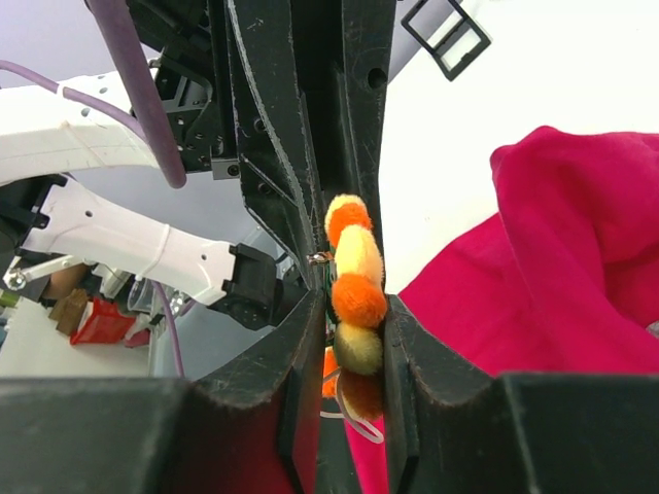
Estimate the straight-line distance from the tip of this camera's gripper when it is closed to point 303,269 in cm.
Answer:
3.0

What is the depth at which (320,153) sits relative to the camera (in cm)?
18.6

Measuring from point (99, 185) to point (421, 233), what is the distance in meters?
0.550

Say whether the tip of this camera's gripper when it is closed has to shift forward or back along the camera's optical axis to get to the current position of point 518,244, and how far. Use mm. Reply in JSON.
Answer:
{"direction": "forward", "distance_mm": 135}

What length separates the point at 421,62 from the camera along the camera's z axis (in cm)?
65.0

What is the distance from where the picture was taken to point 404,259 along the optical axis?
52.9 centimetres

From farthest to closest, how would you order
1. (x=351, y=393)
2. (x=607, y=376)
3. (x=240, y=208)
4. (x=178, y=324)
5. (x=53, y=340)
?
1. (x=53, y=340)
2. (x=178, y=324)
3. (x=240, y=208)
4. (x=351, y=393)
5. (x=607, y=376)

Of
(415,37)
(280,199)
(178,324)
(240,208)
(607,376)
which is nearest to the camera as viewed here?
(607,376)

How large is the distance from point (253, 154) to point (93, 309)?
2.590 m

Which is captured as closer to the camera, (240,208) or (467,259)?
(467,259)

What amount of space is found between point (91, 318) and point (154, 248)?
90.40 inches

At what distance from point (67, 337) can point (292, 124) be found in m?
2.887

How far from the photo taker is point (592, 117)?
398 millimetres

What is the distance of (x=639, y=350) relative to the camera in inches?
9.70

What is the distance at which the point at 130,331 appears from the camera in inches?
102.47

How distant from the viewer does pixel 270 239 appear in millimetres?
825

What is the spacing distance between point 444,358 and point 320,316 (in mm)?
49

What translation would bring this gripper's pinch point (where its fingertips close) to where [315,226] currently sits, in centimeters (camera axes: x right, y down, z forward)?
(-1.2, -2.5, 0.6)

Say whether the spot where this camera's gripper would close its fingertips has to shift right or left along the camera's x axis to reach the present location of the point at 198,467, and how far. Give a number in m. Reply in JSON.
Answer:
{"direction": "left", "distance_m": 0.021}

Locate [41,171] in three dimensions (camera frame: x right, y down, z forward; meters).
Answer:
(-0.219, -0.058, 0.354)

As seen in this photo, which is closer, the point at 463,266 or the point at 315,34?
the point at 315,34

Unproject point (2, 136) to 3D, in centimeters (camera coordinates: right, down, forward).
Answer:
(-22.6, -7.7, 32.4)

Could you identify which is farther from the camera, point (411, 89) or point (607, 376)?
point (411, 89)

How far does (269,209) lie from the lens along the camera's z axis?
20.2 cm

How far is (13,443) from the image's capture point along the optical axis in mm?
32

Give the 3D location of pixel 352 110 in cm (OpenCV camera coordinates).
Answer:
(0.9, -5.0, 16.3)

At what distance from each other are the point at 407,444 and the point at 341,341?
0.149 feet
